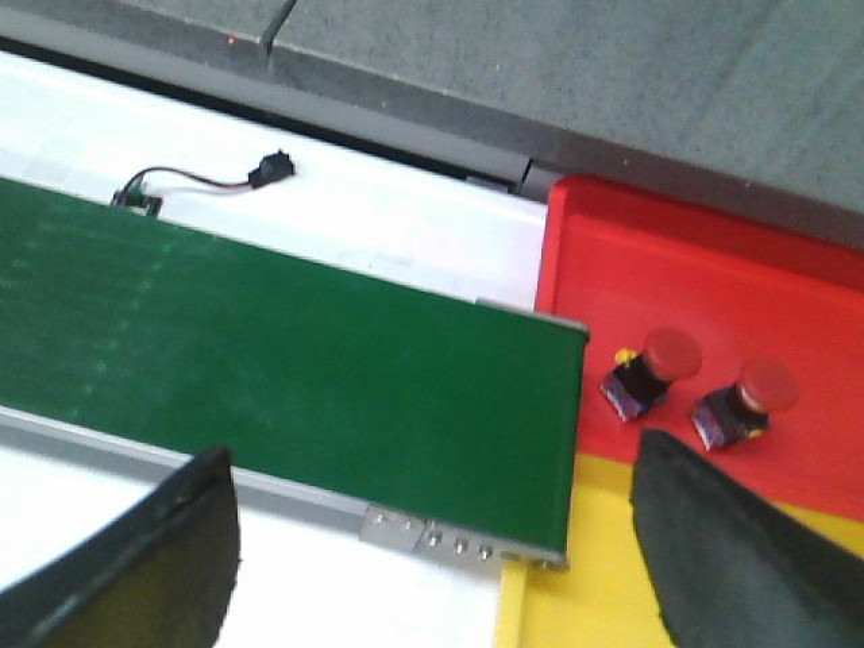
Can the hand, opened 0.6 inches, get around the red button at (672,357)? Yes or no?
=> No
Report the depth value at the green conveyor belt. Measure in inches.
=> Maybe 15.4 inches.
